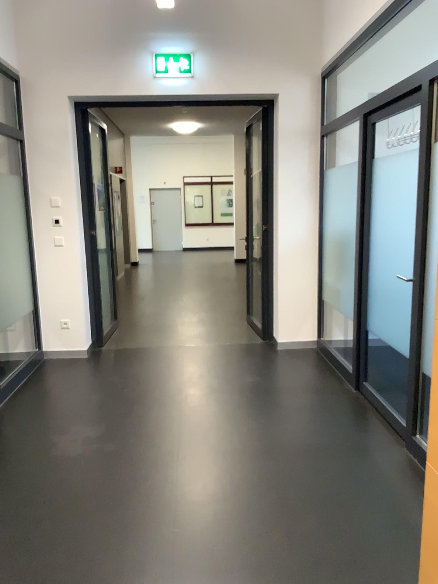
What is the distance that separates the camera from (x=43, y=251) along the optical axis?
4633mm

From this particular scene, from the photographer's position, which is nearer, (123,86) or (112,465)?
(112,465)

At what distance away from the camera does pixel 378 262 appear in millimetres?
3574

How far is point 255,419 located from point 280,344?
1.68m

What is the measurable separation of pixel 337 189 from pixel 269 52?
1.37 metres

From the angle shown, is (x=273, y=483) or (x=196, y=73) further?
(x=196, y=73)

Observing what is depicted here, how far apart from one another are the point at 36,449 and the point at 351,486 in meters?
1.86

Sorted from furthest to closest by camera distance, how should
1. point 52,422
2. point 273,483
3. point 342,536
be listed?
point 52,422, point 273,483, point 342,536

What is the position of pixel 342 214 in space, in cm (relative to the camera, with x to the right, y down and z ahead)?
(115, -71, 461)

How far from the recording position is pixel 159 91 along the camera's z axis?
445 centimetres

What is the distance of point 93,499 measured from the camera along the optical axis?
2463 mm

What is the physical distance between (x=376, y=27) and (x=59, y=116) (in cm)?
276

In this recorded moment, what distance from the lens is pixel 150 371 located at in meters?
4.29

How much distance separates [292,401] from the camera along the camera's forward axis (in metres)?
3.62

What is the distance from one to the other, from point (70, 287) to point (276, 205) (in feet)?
6.89

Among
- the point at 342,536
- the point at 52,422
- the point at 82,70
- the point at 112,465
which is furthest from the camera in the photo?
the point at 82,70

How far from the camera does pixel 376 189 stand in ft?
11.5

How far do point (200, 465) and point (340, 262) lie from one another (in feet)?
8.67

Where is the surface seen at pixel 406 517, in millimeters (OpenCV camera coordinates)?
(870, 1064, 2287)

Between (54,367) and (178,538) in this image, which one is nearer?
(178,538)

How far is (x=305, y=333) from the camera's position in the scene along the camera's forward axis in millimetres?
4934

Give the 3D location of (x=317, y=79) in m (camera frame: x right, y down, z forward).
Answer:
(0.91, -1.96, 4.56)

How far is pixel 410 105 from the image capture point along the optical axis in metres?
2.84
